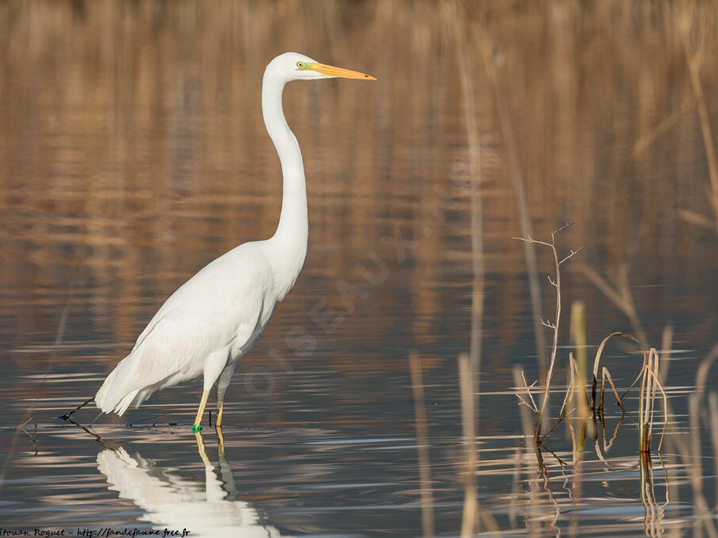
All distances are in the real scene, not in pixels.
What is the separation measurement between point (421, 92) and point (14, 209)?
18.4m

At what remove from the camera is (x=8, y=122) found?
4493 cm

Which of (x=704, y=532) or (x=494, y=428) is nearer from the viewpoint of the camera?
(x=704, y=532)

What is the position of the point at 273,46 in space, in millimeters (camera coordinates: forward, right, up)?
(55759, -1673, 4344)

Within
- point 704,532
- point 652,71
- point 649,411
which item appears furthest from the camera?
point 652,71

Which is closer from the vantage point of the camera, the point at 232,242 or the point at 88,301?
the point at 88,301

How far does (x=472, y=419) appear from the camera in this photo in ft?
33.6

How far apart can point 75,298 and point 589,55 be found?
34.8 m

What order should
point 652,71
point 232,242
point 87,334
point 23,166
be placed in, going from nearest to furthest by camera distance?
point 87,334 → point 232,242 → point 23,166 → point 652,71

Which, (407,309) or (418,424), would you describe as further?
(407,309)

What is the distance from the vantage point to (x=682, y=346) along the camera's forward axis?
732 inches

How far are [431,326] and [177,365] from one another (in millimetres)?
4709

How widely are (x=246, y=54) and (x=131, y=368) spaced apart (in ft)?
134

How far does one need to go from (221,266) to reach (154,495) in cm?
363

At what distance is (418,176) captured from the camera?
113 feet

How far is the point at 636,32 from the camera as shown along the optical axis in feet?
214

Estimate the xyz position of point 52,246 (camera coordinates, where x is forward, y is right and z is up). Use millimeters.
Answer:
(28219, -3021, 225)

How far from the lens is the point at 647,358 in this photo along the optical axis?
14.6 meters

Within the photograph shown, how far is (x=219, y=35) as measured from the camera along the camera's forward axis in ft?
205

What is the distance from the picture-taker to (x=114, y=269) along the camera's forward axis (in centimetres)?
2603

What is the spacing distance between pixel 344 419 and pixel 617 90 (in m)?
34.9

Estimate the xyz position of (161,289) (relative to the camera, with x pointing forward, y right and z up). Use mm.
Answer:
(23931, -1647, -171)

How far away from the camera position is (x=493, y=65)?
919cm
